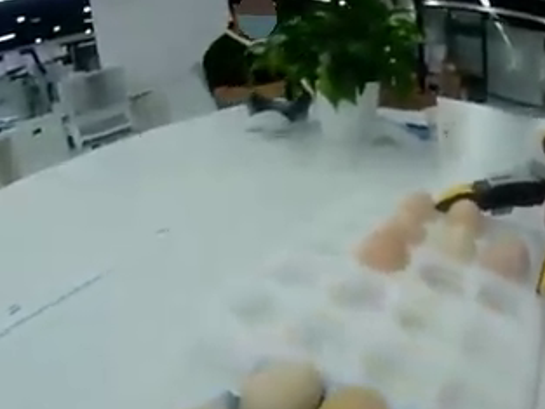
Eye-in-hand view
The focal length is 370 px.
The distance from the camera to point (32, 221) comes out to 50.7 centimetres.
The Euclidean distance from point (289, 190) to point (415, 251) measures 25.0 centimetres.
Relative to the camera, point (444, 227) sits at a depth of 34.3 centimetres.
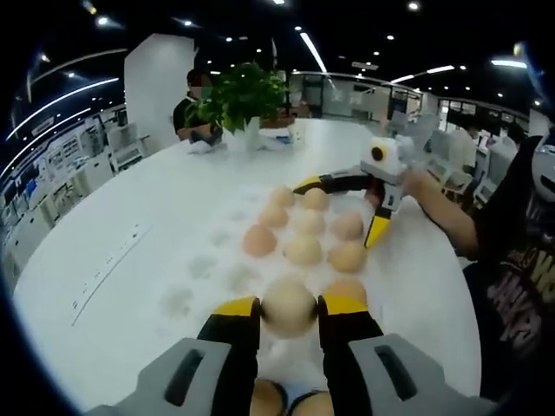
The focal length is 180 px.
The distance from the camera to point (239, 78) comes out to 48.5 centimetres.
The Euclidean distance from point (239, 78) to point (301, 300) measures 64.9 centimetres.
Relative to the camera, point (381, 241) sits at a depth of 26.3 centimetres.
